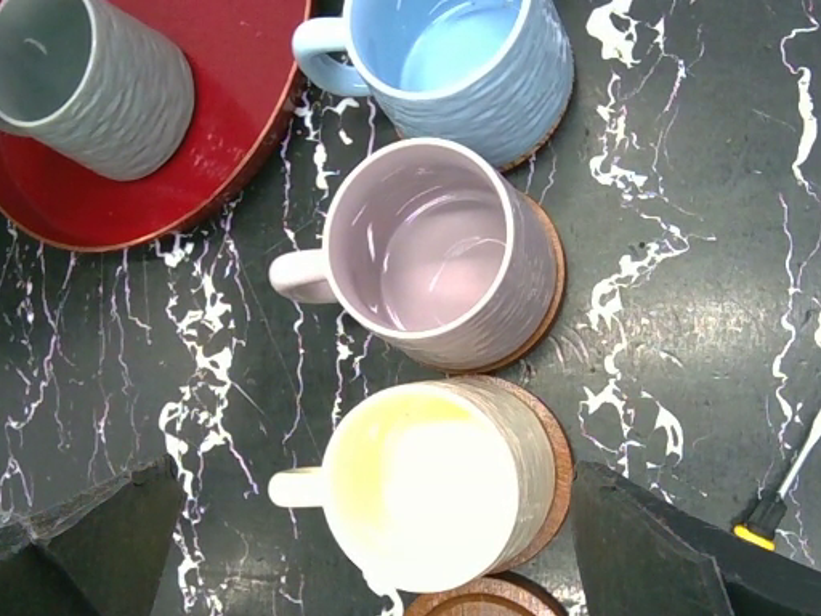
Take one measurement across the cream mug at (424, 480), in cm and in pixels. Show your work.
Physical span ≈ 9.2 cm
Edges: (360, 405), (498, 567)
Span in pixels = sqrt((498 - 360)^2 + (567 - 405)^2) = 213 px
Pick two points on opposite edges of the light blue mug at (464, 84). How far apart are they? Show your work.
Physical span ≈ 13.8 cm
Edges: (316, 84), (571, 84)
Span in pixels = 571 - 316 = 255 px
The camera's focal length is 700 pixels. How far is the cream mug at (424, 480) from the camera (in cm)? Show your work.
Distance from the camera = focal length * physical span / span in pixels = 700 * 9.2 / 213 = 30.2 cm
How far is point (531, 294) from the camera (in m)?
0.333
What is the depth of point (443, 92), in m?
0.308
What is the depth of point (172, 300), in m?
0.471
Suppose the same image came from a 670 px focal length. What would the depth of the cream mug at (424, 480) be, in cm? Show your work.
Distance from the camera = focal length * physical span / span in pixels = 670 * 9.2 / 213 = 28.9 cm
